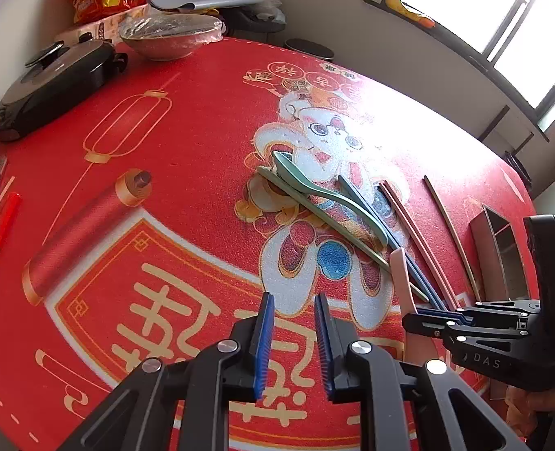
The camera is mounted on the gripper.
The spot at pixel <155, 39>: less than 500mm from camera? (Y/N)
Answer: Y.
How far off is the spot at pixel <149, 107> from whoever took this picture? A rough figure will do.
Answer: 282mm.
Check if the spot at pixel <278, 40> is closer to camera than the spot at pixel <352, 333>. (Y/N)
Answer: N.
